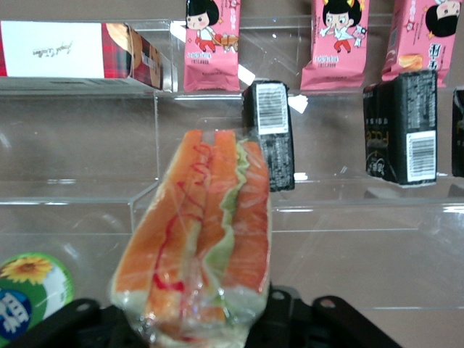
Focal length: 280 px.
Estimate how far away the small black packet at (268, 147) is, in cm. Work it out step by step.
True size ≈ 7.2 cm
Opposite edges: (262, 80), (273, 192)
Size in the image = √((273 - 262)² + (192 - 80)²) = 113 px
Distance = focal length · true size / size in the image = 280 · 7.2 / 113 = 17.8 cm
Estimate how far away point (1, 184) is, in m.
0.324
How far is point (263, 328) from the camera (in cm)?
8.1
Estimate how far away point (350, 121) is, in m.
0.320
